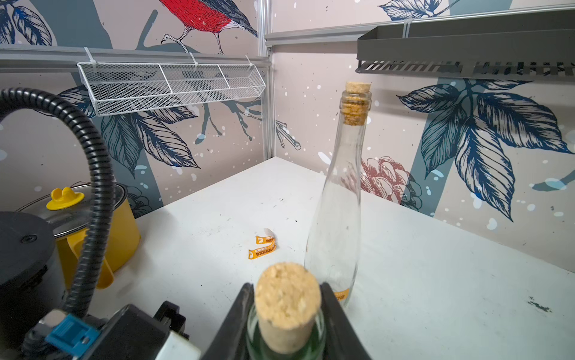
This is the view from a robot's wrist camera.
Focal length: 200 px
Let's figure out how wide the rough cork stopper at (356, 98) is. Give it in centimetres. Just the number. 2.7
